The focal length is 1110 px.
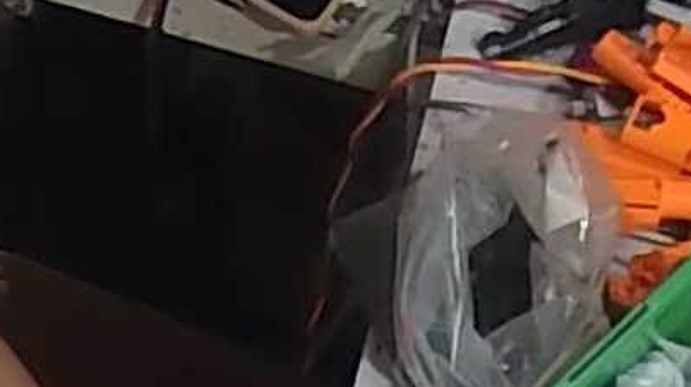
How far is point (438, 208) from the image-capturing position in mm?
385

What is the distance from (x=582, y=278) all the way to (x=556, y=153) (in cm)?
4.4

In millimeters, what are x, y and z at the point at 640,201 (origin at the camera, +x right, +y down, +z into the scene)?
(112, 3, 427)

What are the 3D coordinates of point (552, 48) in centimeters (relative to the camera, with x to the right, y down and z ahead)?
(9.0, -6.2, 48.9)

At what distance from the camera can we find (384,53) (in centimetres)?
52.4

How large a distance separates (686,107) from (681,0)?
6.4 cm

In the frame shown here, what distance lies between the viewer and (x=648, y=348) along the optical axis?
410 millimetres

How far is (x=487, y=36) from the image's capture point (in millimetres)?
488

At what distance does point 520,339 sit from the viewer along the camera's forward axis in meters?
0.391

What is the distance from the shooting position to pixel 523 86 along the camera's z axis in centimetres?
47.6

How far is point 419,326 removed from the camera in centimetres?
38.0

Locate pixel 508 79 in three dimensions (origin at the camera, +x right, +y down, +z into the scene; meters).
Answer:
(0.069, -0.048, 0.477)

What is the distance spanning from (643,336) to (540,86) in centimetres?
12.1

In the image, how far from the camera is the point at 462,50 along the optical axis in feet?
1.595

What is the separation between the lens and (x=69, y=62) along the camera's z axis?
1017 mm

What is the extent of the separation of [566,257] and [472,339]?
44mm

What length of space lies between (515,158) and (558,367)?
75 mm
